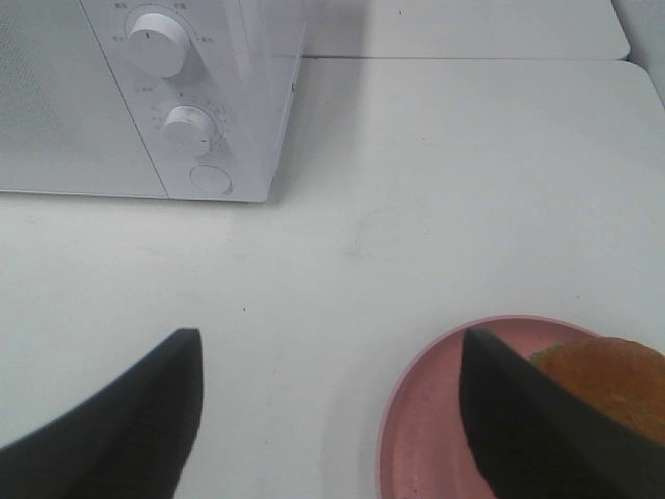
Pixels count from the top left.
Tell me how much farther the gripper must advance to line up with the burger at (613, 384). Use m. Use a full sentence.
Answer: To be level with the burger at (613, 384), the gripper must still advance 0.116 m.
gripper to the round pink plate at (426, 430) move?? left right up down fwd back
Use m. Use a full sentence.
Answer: The arm brings its fingertips to the round pink plate at (426, 430) by translating the gripper 0.068 m right, 0.182 m down and 0.180 m forward.
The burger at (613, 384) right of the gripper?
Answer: yes
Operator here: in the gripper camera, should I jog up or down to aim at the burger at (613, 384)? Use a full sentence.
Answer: To aim directly at the burger at (613, 384), the end effector must shift, in its own camera frame, down.
